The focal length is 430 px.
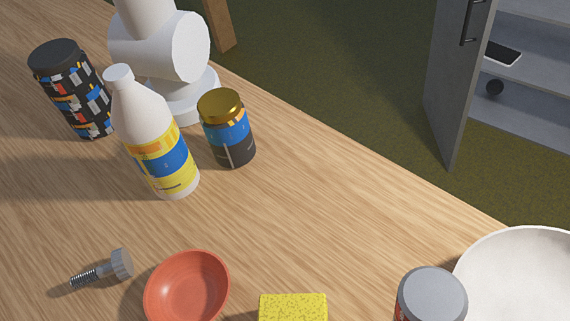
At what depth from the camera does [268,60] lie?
5.877ft

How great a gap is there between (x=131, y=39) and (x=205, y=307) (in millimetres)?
371

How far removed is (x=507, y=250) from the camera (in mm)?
460

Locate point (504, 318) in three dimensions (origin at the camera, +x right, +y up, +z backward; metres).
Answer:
(0.223, -0.160, -0.437)

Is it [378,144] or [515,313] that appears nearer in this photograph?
[515,313]

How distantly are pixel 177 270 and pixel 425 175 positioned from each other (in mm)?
991

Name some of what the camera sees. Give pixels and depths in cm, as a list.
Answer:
- bottle (151, 135): 49.8 cm
- jar (226, 127): 54.6 cm
- bolt (116, 266): 50.1 cm
- bowl (187, 287): 50.5 cm

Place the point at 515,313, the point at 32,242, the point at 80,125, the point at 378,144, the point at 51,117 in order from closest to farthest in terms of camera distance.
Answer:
1. the point at 515,313
2. the point at 32,242
3. the point at 80,125
4. the point at 51,117
5. the point at 378,144

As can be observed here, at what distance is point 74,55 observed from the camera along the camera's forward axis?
1.954ft

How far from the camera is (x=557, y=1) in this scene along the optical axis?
1.102m

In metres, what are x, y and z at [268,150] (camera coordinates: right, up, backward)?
(-0.025, 0.014, -0.629)

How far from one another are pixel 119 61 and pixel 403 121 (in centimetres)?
107.1

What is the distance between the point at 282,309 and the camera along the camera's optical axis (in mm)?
436

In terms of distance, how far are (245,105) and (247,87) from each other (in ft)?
0.142

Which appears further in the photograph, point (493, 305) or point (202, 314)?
point (202, 314)

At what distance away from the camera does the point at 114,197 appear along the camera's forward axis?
612 mm

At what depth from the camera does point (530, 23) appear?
1.331 metres

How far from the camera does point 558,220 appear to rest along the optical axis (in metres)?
1.173
